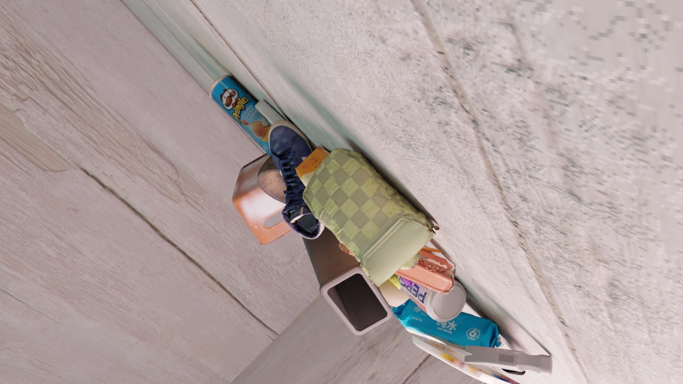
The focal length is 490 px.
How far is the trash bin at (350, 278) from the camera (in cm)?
106.0
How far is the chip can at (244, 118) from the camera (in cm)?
115.5
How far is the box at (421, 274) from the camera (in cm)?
73.8
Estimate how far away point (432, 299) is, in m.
0.858
